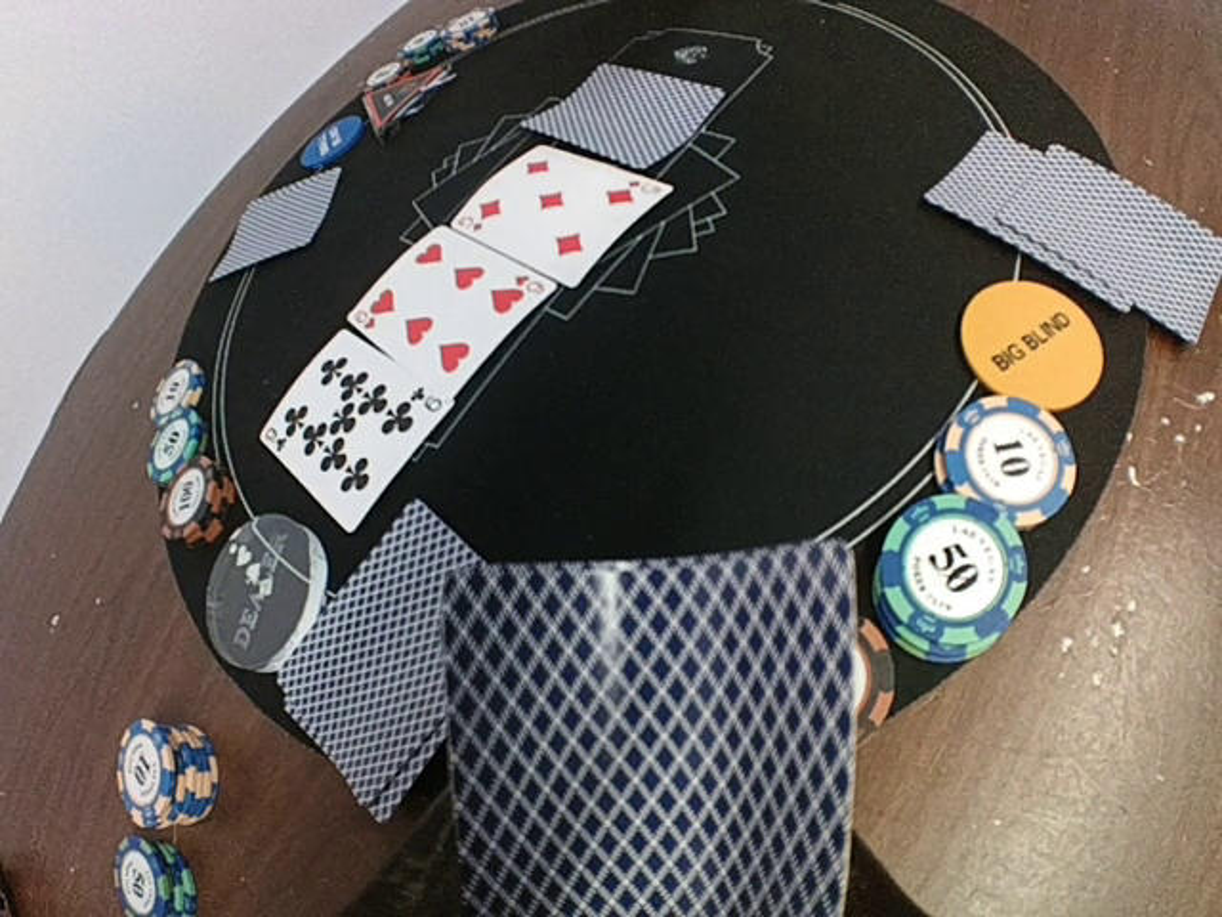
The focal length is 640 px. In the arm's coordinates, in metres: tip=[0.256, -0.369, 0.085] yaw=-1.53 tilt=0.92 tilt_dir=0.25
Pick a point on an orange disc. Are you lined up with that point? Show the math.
Orange disc: pixel (1033, 344)
Where the gripper would land, going straight down: (707, 797)
Gap right in the picture ≈ 0.112 m
Gap up in the picture ≈ 0.120 m
Picture right, in the arm's axes = (cos(yaw), sin(yaw)) = (cos(-1.53), sin(-1.53)) = (0.041, -0.999)
Picture up, in the arm's axes = (-sin(yaw), cos(yaw)) = (0.999, 0.041)
Move = gap right × picture right + gap up × picture up = 0.112 × (0.041, -0.999) + 0.120 × (0.999, 0.041) = (0.124, -0.107) m
Target = tip + move = (0.256, -0.369) + (0.124, -0.107) = (0.380, -0.476) m
Distance to move = √(0.124² + (-0.107)²) = 0.164 m
Lined up (within 0.02 m)? 0.164 ≥ 0.02, so no
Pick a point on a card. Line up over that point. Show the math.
Card: pixel (354, 415)
Where the gripper would land, going straight down: (707, 797)
Gap right in the picture ≈ -0.132 m
Gap up in the picture ≈ 0.134 m
Picture right, in the arm's axes = (cos(yaw), sin(yaw)) = (cos(-1.53), sin(-1.53)) = (0.041, -0.999)
Picture up, in the arm's axes = (-sin(yaw), cos(yaw)) = (0.999, 0.041)
Move = gap right × picture right + gap up × picture up = -0.132 × (0.041, -0.999) + 0.134 × (0.999, 0.041) = (0.128, 0.137) m
Target = tip + move = (0.256, -0.369) + (0.128, 0.137) = (0.384, -0.232) m
Distance to move = √(0.128² + 0.137²) = 0.187 m
Already lined up (within 0.02 m)? 0.187 ≥ 0.02, so no
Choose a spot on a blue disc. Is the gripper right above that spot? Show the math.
Blue disc: pixel (337, 138)
Where the gripper would land, going straight down: (707, 797)
Gap right in the picture ≈ -0.211 m
Gap up in the picture ≈ 0.355 m
Picture right, in the arm's axes = (cos(yaw), sin(yaw)) = (cos(-1.53), sin(-1.53)) = (0.041, -0.999)
Picture up, in the arm's axes = (-sin(yaw), cos(yaw)) = (0.999, 0.041)
Move = gap right × picture right + gap up × picture up = -0.211 × (0.041, -0.999) + 0.355 × (0.999, 0.041) = (0.346, 0.225) m
Target = tip + move = (0.256, -0.369) + (0.346, 0.225) = (0.602, -0.144) m
Distance to move = √(0.346² + 0.225²) = 0.413 m
Lined up (within 0.02 m)? 0.413 ≥ 0.02, so no
